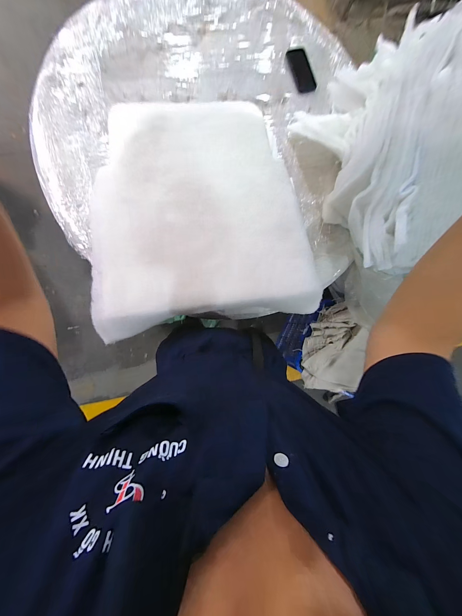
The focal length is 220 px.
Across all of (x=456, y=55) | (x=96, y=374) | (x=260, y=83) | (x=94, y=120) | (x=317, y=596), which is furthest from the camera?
(x=96, y=374)

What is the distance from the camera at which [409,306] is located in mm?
290

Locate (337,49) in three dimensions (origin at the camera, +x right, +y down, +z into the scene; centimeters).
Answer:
(38.9, -94.3, 81.6)

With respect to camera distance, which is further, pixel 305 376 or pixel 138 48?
pixel 305 376

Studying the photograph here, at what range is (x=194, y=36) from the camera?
732 millimetres

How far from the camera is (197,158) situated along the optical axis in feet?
1.82

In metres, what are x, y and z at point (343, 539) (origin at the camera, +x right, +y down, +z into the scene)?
(0.074, 0.153, 0.147)

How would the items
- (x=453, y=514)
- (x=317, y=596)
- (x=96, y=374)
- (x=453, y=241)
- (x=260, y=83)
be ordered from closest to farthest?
1. (x=317, y=596)
2. (x=453, y=514)
3. (x=453, y=241)
4. (x=260, y=83)
5. (x=96, y=374)

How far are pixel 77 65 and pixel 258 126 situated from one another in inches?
23.69

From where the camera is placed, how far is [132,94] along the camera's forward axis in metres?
0.70

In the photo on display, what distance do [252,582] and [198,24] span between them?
1260mm

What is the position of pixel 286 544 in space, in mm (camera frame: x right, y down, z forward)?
(35, 150, 142)

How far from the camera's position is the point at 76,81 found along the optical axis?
67.6cm

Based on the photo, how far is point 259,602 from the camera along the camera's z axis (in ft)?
0.40

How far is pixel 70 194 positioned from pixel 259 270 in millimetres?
612

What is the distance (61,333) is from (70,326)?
0.07 meters

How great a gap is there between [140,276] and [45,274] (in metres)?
1.25

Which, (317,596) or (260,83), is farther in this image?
(260,83)

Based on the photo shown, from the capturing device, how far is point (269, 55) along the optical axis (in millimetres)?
752

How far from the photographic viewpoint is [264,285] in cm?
56.7

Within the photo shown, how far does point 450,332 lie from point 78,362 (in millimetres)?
1681

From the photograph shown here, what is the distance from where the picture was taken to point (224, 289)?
0.55 meters
